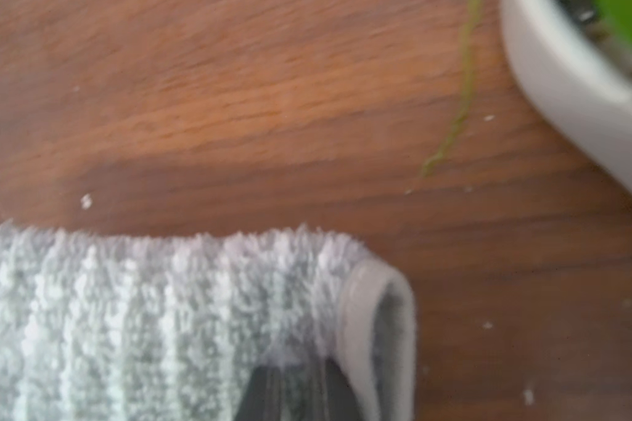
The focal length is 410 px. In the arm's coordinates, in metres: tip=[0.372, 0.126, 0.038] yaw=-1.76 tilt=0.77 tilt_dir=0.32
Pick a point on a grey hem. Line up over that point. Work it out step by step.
Grey hem: pixel (362, 310)
Going straight down, the gripper lands at: (314, 361)
Gap right in the image ≈ 0.020 m
Gap up in the image ≈ 0.017 m
Image right, in the arm's axes = (cos(yaw), sin(yaw)) = (cos(-1.76), sin(-1.76)) = (-0.188, -0.982)
Image up, in the arm's axes = (-sin(yaw), cos(yaw)) = (0.982, -0.188)
Move = gap right × image right + gap up × image up = 0.020 × (-0.188, -0.982) + 0.017 × (0.982, -0.188) = (0.013, -0.023) m
Target = tip + move = (0.372, 0.126) + (0.013, -0.023) = (0.385, 0.103) m
Length of the move = √(0.013² + (-0.023)²) = 0.026 m
Lined up to begin with (within 0.02 m)? 0.026 ≥ 0.02, so no
